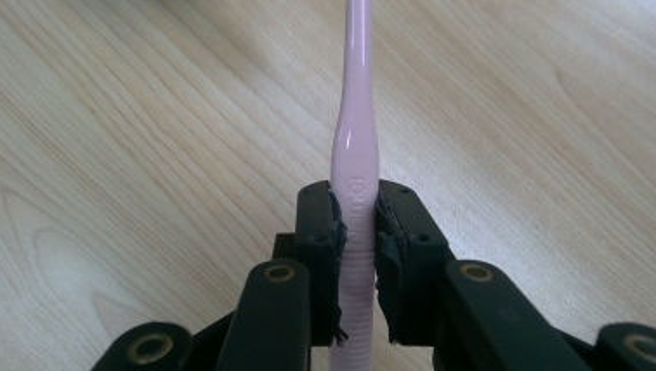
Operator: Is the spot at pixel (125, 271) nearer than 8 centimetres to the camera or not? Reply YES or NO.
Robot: NO.
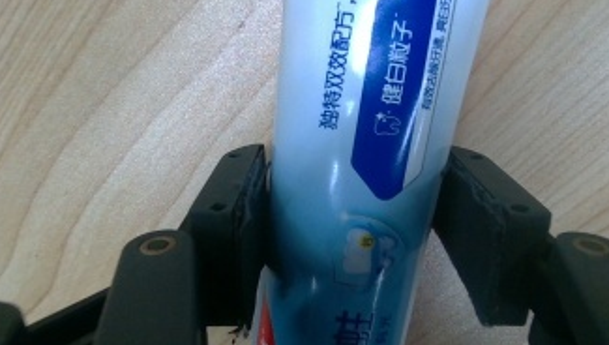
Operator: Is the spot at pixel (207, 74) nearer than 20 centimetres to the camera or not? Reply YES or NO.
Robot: YES.
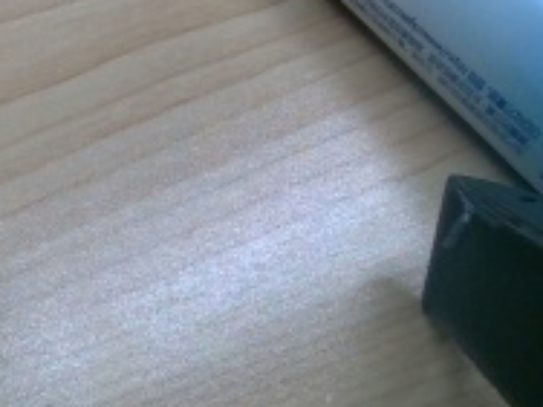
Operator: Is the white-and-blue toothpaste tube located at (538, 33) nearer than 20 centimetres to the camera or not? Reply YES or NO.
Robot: YES.
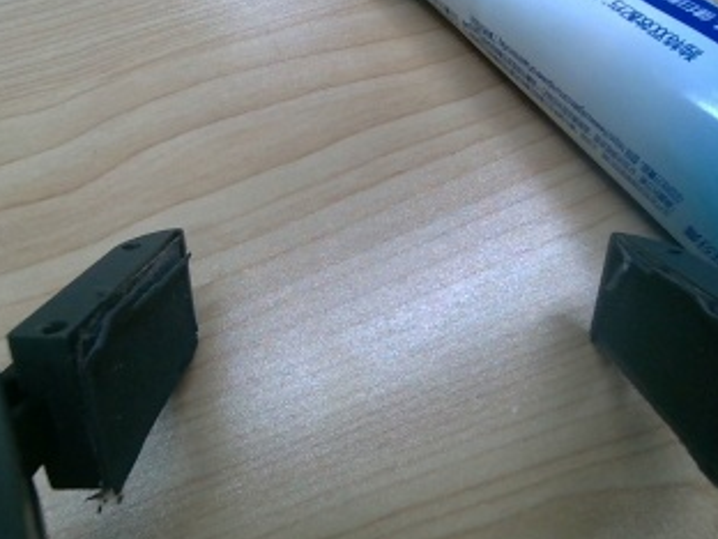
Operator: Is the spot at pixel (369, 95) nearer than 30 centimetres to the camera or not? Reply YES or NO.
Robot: YES.
